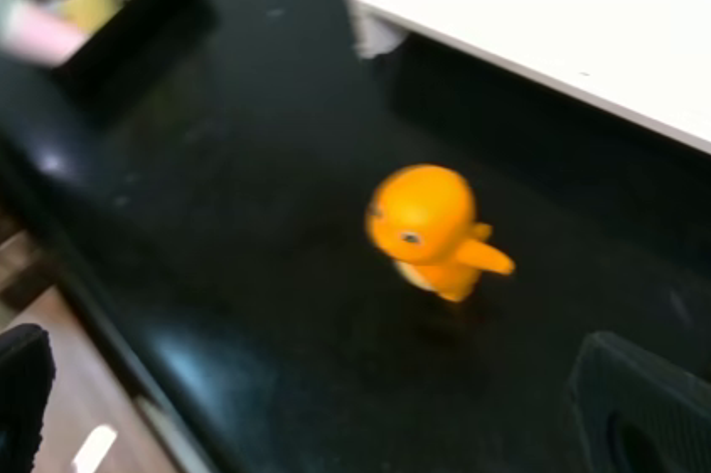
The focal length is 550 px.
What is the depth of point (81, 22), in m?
0.755
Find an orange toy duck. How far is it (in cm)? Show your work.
Pixel: (425, 229)
Edge pixels: (392, 257), (474, 210)
Size in pixels = √((474 − 392)² + (257 − 210)²) = 95 px
True size ≈ 6.0 cm
Distance from the camera = focal length × true size / size in pixels = 550 × 6.0 / 95 = 34.7 cm
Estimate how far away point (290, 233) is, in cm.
52.0
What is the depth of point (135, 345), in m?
0.504
